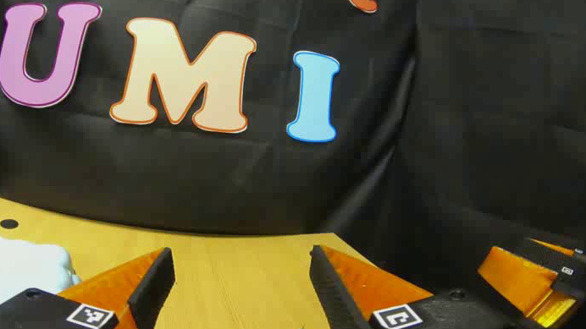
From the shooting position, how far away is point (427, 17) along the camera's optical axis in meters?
0.79

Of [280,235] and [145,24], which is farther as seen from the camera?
[280,235]

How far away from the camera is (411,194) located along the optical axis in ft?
2.84

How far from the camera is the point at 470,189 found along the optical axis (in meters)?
0.72

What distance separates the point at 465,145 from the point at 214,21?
87.4 centimetres

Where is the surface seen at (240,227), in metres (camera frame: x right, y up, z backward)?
(-0.161, -0.228, -0.825)

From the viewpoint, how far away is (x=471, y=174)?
719 millimetres

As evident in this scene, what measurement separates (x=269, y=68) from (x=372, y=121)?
0.39 m

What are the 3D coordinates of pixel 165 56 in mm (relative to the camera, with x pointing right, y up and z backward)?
(-345, 338, -630)

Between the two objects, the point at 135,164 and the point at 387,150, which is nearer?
the point at 135,164

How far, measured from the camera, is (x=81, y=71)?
53.5 cm

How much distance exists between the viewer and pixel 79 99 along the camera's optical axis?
1.821ft

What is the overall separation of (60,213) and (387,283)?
3.158ft

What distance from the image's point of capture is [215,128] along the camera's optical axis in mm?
707

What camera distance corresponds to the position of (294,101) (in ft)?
2.52

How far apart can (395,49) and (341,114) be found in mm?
351

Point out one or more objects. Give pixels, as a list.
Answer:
- wooden table [228, 283]
